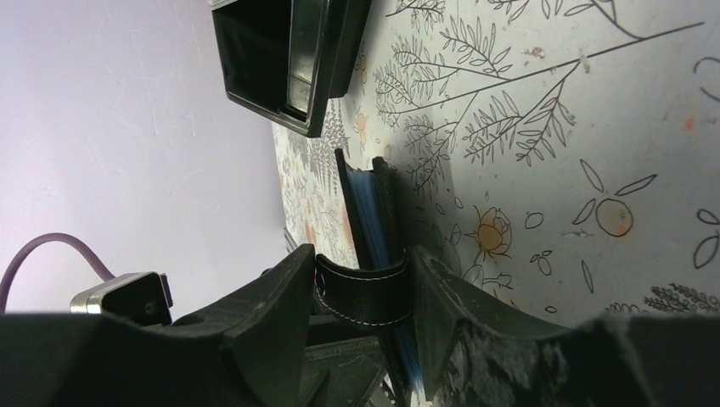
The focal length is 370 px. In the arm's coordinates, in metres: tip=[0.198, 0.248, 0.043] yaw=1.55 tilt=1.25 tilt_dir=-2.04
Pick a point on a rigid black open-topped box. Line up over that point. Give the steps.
Rigid black open-topped box: pixel (266, 58)
Spot straight below the gripper: (446, 235)
Error right in the image ≈ -0.167 m
Error up in the image ≈ 0.064 m
Image right, in the arm's axes = (cos(yaw), sin(yaw)) = (cos(1.55), sin(1.55)) = (0.021, 1.000)
Image up, in the arm's axes = (-sin(yaw), cos(yaw)) = (-1.000, 0.021)
Move = error right × image right + error up × image up = -0.167 × (0.021, 1.000) + 0.064 × (-1.000, 0.021) = (-0.068, -0.166) m
New position = tip + move = (0.198, 0.248) + (-0.068, -0.166) = (0.130, 0.082) m
Length of the move = √((-0.068)² + (-0.166)²) = 0.179 m
Lined up to begin with (within 0.02 m)? 0.179 ≥ 0.02, so no
